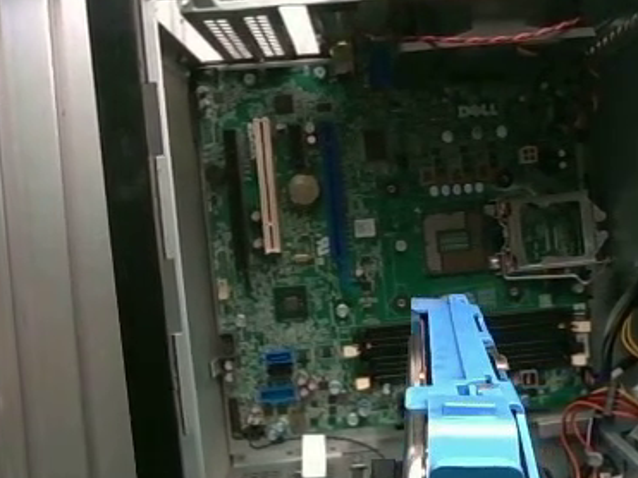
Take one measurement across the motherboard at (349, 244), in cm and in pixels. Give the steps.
True size ≈ 24.8 cm
Edges: (213, 257), (598, 222)
Apparent size = √((598 − 213)² + (257 − 222)²) = 387 px
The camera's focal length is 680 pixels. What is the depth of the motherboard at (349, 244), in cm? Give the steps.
Depth = focal length × true size ÷ apparent size = 680 × 24.8 ÷ 387 = 43.6 cm
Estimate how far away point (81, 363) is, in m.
0.455
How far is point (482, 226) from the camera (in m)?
0.448
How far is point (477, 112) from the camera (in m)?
0.446
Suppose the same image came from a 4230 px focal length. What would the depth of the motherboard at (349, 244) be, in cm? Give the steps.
Depth = focal length × true size ÷ apparent size = 4230 × 24.8 ÷ 387 = 271.1 cm
